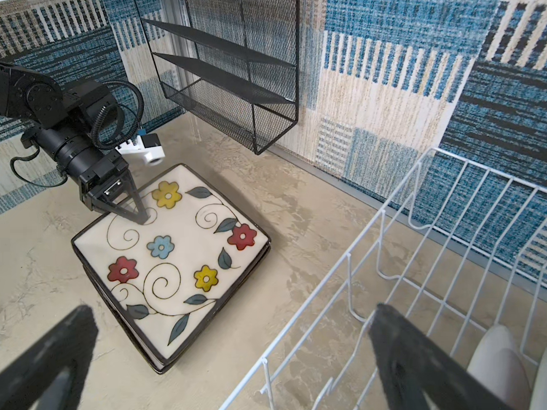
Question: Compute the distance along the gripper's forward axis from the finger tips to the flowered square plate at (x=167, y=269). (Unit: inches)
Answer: I'd say 10.0 inches.

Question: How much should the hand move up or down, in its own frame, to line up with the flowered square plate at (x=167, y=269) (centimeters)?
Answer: Shift 23.6 centimeters down.

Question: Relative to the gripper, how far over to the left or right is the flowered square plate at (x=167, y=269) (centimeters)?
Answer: Something like 10.4 centimeters left.

